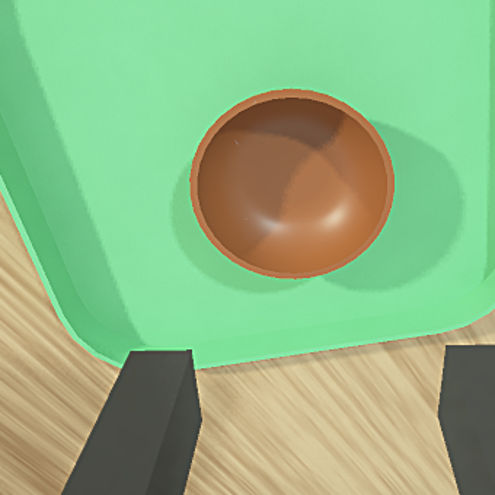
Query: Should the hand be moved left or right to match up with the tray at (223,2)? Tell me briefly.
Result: Left, I think.
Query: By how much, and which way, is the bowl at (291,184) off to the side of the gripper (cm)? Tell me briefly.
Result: Best guess: 1.1 centimetres left.
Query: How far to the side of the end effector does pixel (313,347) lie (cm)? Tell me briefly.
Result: 0.2 centimetres left or so.
